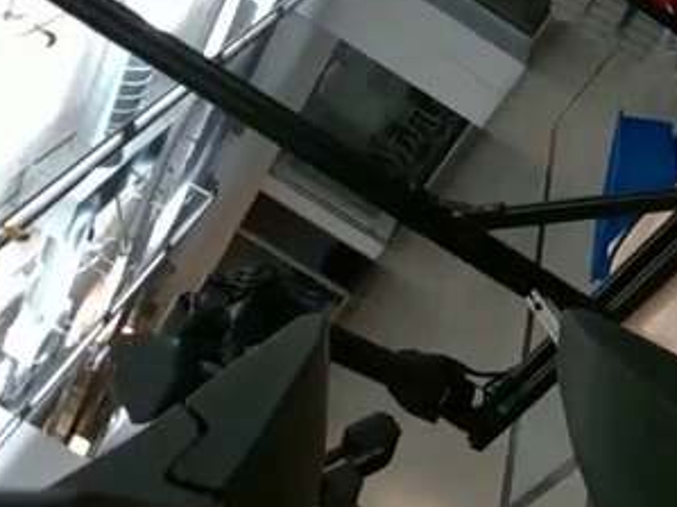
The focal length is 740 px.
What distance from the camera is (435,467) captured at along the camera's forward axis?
12.910 feet

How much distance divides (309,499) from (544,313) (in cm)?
81.7

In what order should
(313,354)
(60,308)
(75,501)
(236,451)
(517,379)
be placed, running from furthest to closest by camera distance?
(60,308) > (517,379) > (313,354) > (236,451) > (75,501)

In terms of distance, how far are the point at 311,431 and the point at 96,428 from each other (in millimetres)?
6146

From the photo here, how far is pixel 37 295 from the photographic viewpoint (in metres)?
5.40

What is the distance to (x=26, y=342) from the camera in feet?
17.89

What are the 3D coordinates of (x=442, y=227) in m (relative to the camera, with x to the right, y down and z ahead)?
(0.124, -0.031, 0.859)

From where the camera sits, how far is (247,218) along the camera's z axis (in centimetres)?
576.7

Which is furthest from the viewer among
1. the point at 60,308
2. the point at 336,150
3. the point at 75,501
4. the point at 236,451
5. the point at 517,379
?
the point at 60,308

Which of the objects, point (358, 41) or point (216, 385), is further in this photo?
point (358, 41)

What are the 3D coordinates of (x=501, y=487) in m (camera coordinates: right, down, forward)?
(0.690, 0.985, 3.088)

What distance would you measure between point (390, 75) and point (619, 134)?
3.29 metres

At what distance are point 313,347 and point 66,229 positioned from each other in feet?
18.58

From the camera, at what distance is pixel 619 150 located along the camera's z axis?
2604 millimetres

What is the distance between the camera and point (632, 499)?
8.2cm

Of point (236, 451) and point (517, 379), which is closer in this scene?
point (236, 451)

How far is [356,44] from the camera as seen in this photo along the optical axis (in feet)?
18.82

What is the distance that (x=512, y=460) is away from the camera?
312.4 centimetres

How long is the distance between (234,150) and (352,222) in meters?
1.07

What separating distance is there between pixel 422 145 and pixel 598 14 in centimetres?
312.4

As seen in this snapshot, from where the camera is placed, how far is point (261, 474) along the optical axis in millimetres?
68

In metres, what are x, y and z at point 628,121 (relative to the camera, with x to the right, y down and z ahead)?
(1.107, -0.505, 2.705)

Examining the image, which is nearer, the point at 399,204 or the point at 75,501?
the point at 75,501
